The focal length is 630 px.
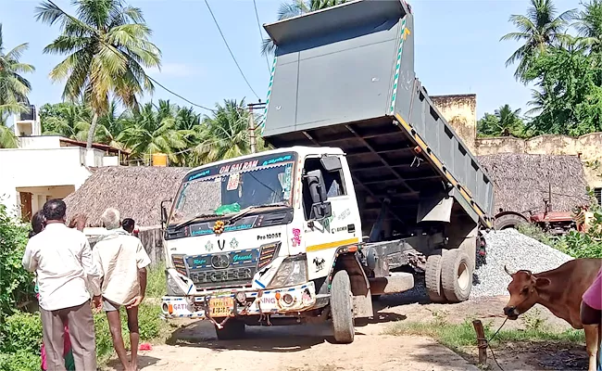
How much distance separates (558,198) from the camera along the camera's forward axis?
22.8 meters

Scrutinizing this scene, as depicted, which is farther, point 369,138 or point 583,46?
point 583,46

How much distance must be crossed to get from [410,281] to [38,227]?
571cm

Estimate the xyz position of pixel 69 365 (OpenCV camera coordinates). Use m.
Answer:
(-2.06, 1.61, 5.61)

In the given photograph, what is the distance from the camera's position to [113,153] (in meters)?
31.3

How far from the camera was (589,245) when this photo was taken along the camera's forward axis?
1310 cm

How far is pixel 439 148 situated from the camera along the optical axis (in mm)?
9625

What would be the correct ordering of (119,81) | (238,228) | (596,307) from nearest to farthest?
(596,307) < (238,228) < (119,81)

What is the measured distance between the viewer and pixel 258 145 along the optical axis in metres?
27.8

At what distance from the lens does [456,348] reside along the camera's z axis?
7305 mm

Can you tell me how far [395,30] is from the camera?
8.39 m

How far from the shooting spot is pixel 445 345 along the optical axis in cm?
755

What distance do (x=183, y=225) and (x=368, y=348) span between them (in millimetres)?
2682

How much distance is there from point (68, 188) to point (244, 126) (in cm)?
1237

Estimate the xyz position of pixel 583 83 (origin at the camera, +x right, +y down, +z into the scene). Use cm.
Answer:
(1371, -497, 3053)

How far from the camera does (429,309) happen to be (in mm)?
10328

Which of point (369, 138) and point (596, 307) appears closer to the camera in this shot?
point (596, 307)

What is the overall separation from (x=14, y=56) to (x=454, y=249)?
33324mm

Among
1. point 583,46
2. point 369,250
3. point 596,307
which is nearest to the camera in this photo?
point 596,307

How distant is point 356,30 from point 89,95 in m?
21.3

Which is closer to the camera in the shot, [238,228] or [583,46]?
[238,228]

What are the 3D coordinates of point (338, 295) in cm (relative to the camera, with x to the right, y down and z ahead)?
(45, 133, 761)

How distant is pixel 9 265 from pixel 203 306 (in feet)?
7.00
